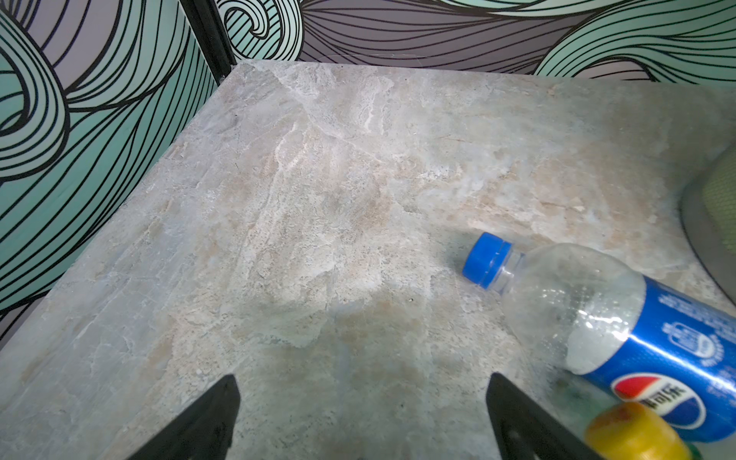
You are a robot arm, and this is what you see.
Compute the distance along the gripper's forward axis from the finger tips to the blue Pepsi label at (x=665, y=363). 9 mm
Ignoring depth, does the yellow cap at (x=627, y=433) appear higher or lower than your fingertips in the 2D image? Lower
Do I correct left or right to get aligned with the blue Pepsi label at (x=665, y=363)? Right
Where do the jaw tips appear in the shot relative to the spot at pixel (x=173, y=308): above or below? Below
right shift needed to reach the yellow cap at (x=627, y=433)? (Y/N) Y
